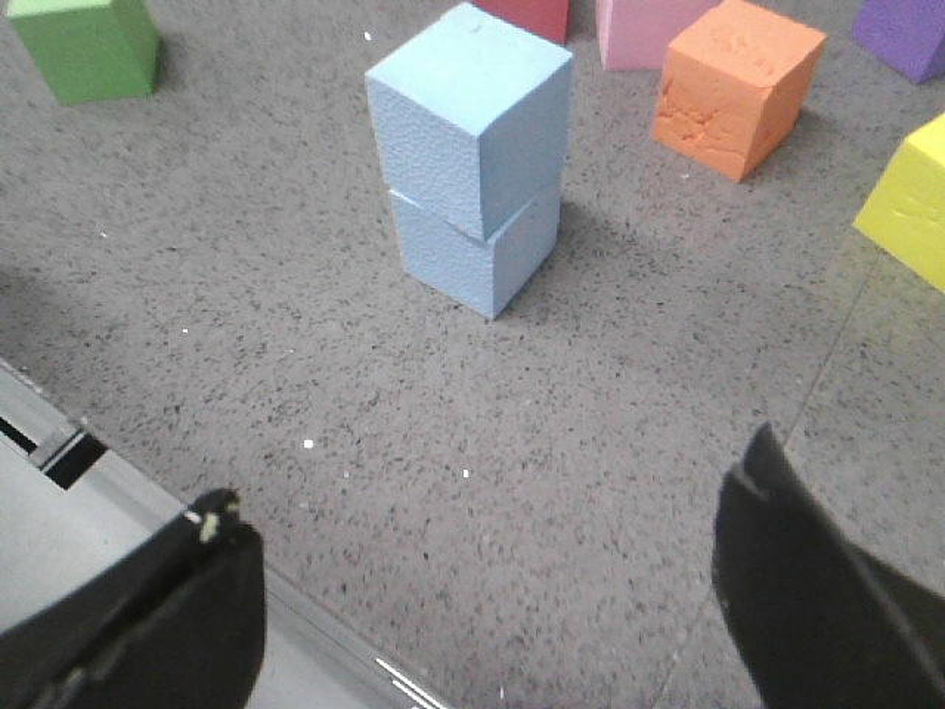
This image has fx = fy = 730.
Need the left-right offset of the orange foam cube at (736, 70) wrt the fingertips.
5.1 inches right

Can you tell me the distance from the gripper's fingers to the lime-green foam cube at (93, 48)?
17.5 inches

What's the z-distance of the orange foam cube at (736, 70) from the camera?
14.5 inches

